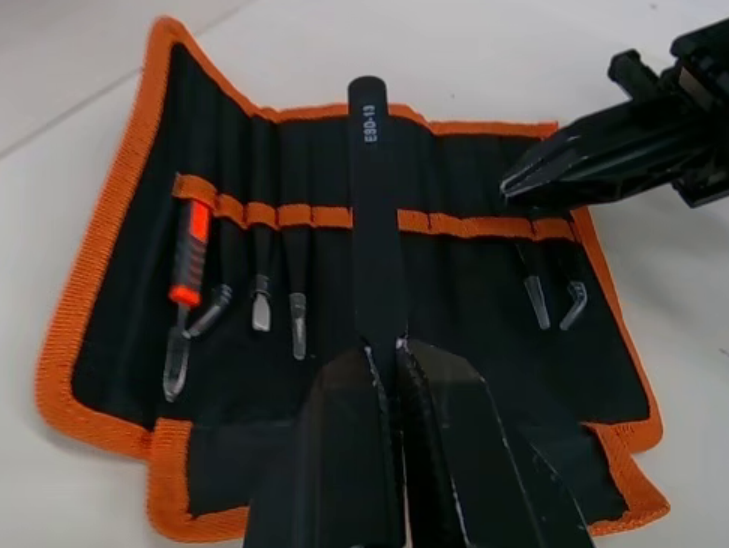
[request] How far into the scene is the surface at 677,287, counting from the camera, in mm? Roughly is fine.
[reply] Approx. 258 mm
[request] How far apart are the surface at 284,128 and the surface at 561,445 in real space, point to point, in mm? Roughly is fine.
[reply] Approx. 179 mm
[request] distance from camera to the surface at 221,231, in mm? Roughly is fine.
[reply] Approx. 226 mm
[request] how far past the surface at 96,233 is the surface at 284,128, depth-wise
In mm, please. Roughly is fine.
[reply] Approx. 79 mm
[request] how far is it the surface at 96,233 to the surface at 677,287
In mm, please. Roughly is fine.
[reply] Approx. 233 mm
[request] Out of the surface at 165,54 and the surface at 561,445, which one is the farther away?
[reply] The surface at 165,54
[request] Depth estimate for the surface at 678,179, please. In mm, please. Roughly is fine.
[reply] Approx. 250 mm
